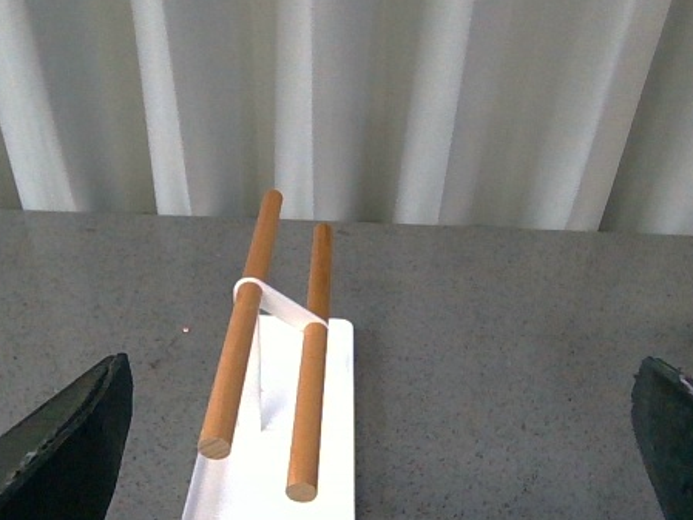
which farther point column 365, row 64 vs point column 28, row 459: Point column 365, row 64.
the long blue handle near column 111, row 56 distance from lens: Can't see any long blue handle.
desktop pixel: column 522, row 383
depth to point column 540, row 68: 64 centimeters.
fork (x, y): Not in the image.
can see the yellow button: N.
